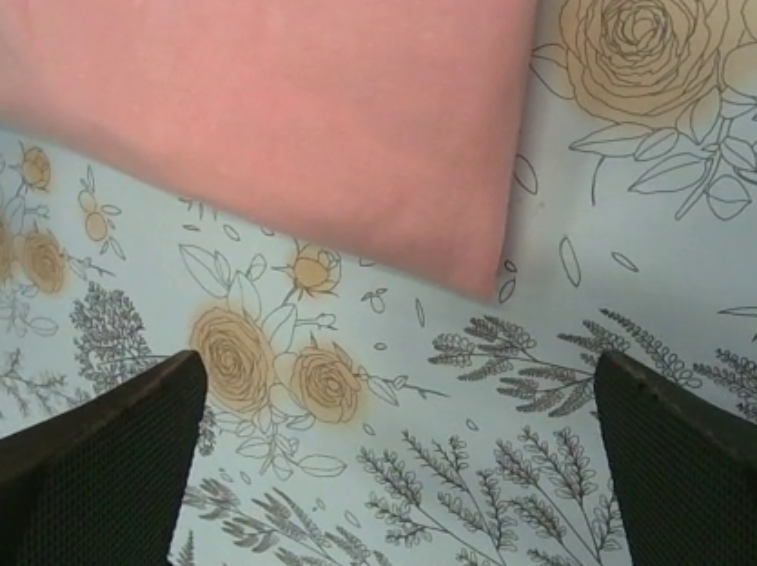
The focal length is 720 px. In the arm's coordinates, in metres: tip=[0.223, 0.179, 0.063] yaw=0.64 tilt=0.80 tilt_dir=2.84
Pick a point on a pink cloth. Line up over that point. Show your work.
Pink cloth: at (278, 22)
Where the gripper would land: (501, 303)
Offset right in the picture ≈ -0.052 m
Offset up in the picture ≈ 0.072 m
Picture right, in the arm's axes = (cos(yaw), sin(yaw)) = (cos(0.64), sin(0.64)) = (0.802, 0.597)
Picture up, in the arm's axes = (-sin(yaw), cos(yaw)) = (-0.597, 0.802)
Move = offset right × picture right + offset up × picture up = -0.052 × (0.802, 0.597) + 0.072 × (-0.597, 0.802) = (-0.085, 0.027) m
Target = tip + move = (0.223, 0.179) + (-0.085, 0.027) = (0.138, 0.206) m
Length of the move = √((-0.085)² + 0.027²) = 0.089 m
Lined up to begin with (within 0.02 m)? 0.089 ≥ 0.02, so no
